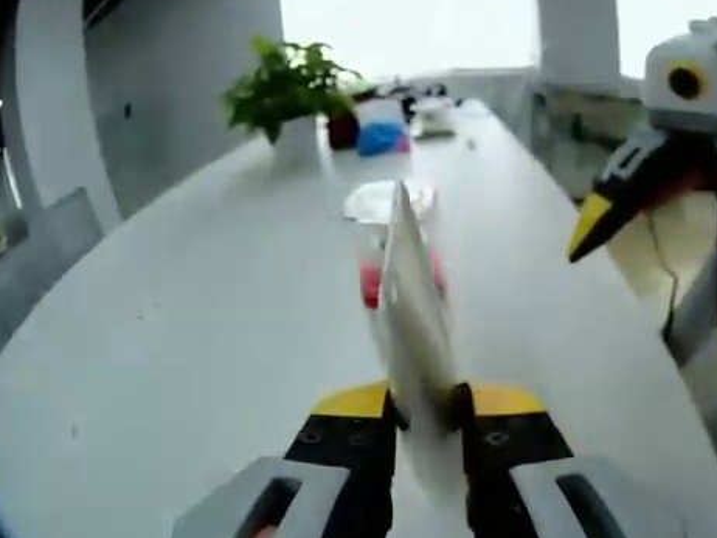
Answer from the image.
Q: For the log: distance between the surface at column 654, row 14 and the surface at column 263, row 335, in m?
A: 2.894 m.
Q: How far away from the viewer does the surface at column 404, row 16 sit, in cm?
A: 164.6 cm.
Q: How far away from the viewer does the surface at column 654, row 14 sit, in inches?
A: 40.9 in.
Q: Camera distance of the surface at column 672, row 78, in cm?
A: 10.1 cm.
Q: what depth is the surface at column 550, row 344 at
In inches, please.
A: 9.5 in.
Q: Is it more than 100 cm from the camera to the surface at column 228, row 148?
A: Yes.
